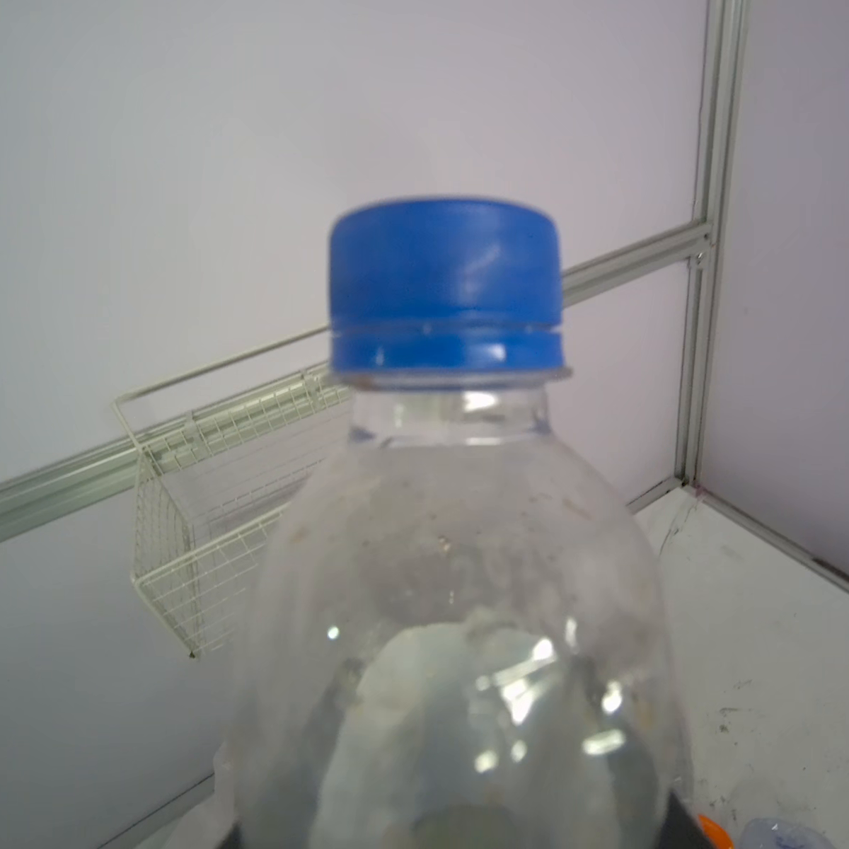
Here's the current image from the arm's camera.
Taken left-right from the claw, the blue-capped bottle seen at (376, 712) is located 1 centimeter to the left.
